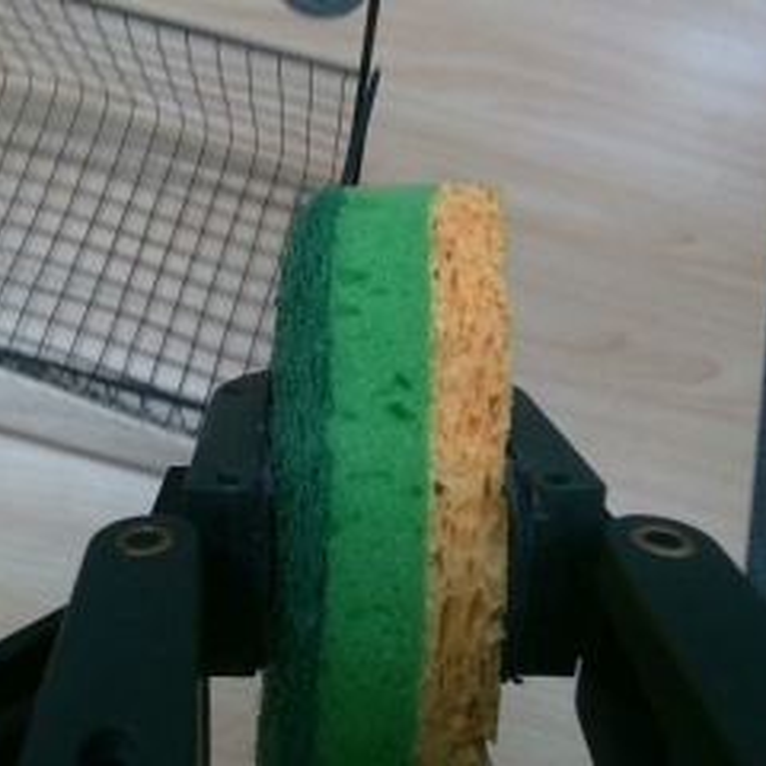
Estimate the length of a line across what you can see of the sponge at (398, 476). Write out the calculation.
Real size ≈ 2.5 cm
Edge pixels: (275, 472), (498, 480)
Size in pixels = sqrt((498 - 275)^2 + (480 - 472)^2) = 223 px
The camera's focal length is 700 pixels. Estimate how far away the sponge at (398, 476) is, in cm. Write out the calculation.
Distance from the camera = focal length * real size / size in pixels = 700 * 2.5 / 223 = 7.8 cm
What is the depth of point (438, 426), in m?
0.074
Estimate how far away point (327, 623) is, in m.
0.072
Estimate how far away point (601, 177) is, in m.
0.334
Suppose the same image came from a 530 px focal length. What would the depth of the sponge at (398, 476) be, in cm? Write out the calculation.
Distance from the camera = focal length * real size / size in pixels = 530 * 2.5 / 223 = 5.9 cm
